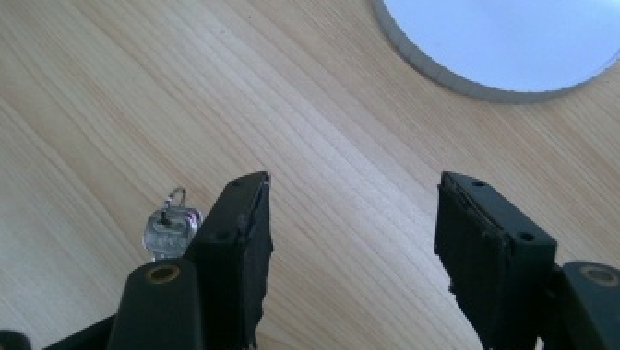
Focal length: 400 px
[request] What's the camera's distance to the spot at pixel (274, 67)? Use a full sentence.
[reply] The estimated depth of the spot at pixel (274, 67) from the camera is 23.5 centimetres.
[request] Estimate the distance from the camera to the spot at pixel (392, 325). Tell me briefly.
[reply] The depth of the spot at pixel (392, 325) is 20.7 centimetres.
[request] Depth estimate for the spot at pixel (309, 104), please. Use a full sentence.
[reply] The spot at pixel (309, 104) lies at roughly 23.1 centimetres from the camera.
